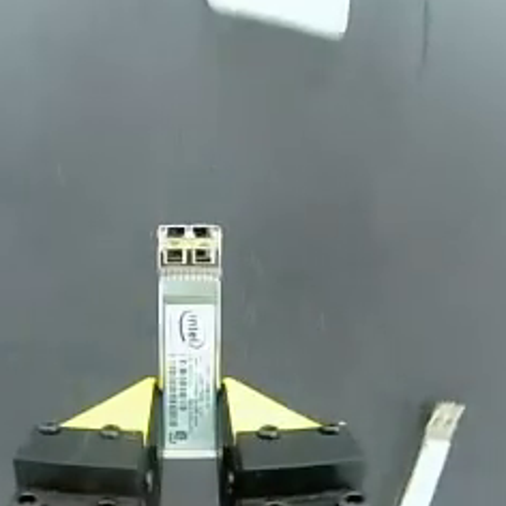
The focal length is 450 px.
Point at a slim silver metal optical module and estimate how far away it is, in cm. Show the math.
Pixel: (189, 247)
Edges: (159, 341), (219, 341)
Apparent size = 219 - 159 = 60 px
Actual size ~ 1.5 cm
Distance from the camera = focal length * actual size / apparent size = 450 * 1.5 / 60 = 11.2 cm
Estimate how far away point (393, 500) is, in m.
0.153
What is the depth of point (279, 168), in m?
0.201
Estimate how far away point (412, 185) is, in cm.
19.5
